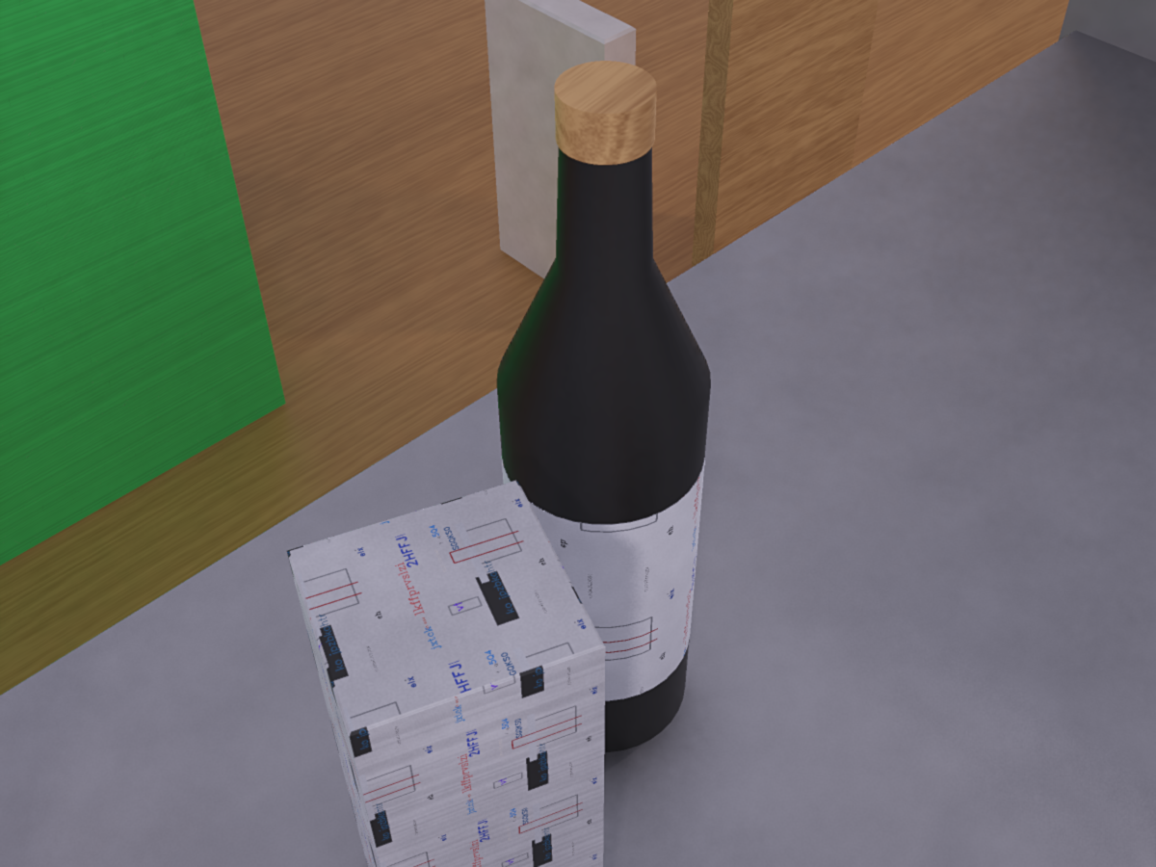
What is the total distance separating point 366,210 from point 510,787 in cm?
201.3

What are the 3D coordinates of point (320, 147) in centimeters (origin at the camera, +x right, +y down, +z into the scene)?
(-48.4, -53.7, 246.1)

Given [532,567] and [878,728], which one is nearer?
[532,567]

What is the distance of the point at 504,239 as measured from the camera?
220.1cm

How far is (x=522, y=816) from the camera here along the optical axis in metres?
0.415

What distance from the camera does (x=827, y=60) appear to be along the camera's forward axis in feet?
6.324

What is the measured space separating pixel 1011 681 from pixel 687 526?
0.665ft

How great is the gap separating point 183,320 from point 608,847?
1.359 metres

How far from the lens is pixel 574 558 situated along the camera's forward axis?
47.8 cm

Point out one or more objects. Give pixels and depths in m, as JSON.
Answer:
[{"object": "box", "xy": [459, 686], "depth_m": 0.359}]

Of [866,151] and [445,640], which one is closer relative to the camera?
[445,640]

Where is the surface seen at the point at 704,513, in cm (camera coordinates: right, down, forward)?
(6.4, 4.1, 66.6)

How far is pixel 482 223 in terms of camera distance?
2.287 meters

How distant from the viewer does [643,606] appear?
19.71 inches

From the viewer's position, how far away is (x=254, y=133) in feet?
8.199

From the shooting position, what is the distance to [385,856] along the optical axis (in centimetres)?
39.8

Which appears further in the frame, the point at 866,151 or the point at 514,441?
the point at 866,151

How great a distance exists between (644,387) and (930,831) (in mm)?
244
